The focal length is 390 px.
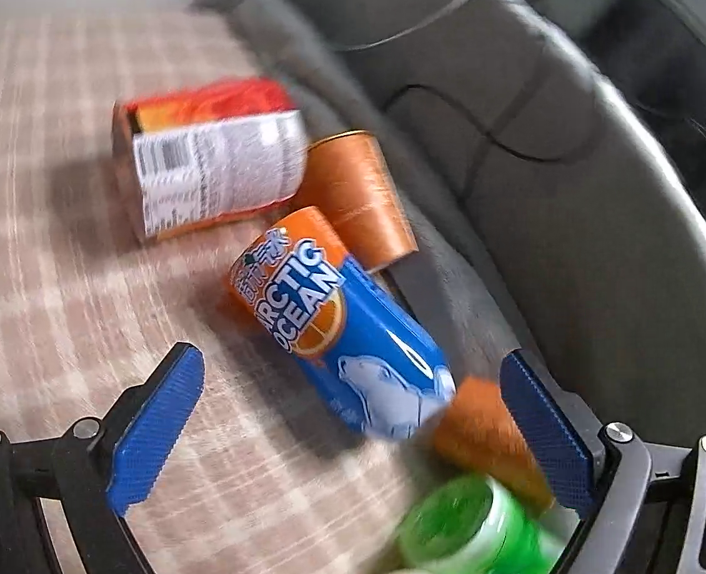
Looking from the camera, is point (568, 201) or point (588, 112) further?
point (568, 201)

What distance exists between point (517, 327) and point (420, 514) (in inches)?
5.83

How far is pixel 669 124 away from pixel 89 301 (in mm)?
1140

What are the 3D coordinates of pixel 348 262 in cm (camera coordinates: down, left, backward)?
(-1.2, 0.2, -19.0)

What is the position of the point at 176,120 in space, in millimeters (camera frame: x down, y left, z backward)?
(-75, 82, -152)

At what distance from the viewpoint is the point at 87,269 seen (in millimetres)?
172

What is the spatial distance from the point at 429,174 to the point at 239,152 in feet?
0.53

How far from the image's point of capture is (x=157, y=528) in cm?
13.6

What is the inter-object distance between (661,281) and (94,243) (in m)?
0.34

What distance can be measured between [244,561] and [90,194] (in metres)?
0.22

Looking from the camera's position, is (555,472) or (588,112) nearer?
(555,472)

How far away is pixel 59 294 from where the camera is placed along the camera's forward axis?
0.16 m

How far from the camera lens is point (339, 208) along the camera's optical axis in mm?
227

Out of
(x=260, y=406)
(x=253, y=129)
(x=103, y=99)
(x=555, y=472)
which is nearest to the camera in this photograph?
(x=555, y=472)

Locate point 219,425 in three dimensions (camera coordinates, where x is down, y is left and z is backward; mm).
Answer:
(71, 67, -178)

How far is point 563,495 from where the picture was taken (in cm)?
6.8

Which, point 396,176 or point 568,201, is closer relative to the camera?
point 568,201

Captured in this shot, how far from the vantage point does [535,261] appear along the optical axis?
0.25 metres

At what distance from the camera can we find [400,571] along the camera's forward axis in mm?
155

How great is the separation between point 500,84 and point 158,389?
0.27 m

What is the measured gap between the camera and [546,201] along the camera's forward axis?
0.768 ft

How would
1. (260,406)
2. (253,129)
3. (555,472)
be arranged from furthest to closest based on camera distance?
(260,406), (253,129), (555,472)

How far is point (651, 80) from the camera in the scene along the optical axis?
0.65m
